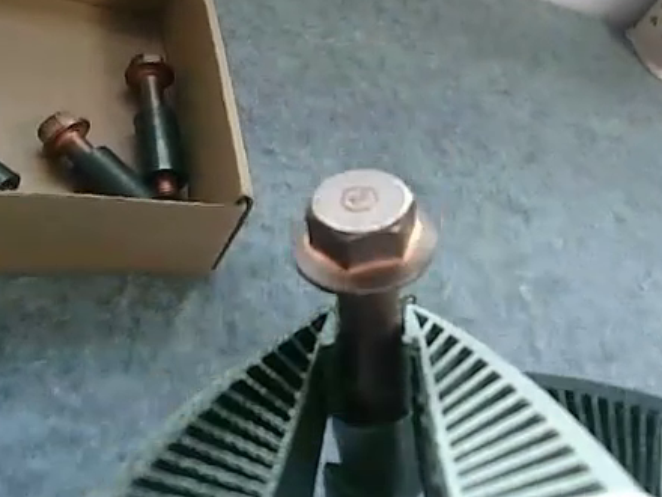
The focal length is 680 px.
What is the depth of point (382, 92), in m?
0.399
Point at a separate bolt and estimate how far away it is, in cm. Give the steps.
Location: (100, 169)
Edge pixels: (77, 176), (107, 149)
Apparent size = sqrt((107 - 77)**2 + (176 - 149)**2) = 40 px
Physical size ~ 1.5 cm
Distance = focal length * physical size / apparent size = 680 * 1.5 / 40 = 25.5 cm
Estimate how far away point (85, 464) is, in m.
0.209
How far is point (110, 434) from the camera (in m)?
0.217
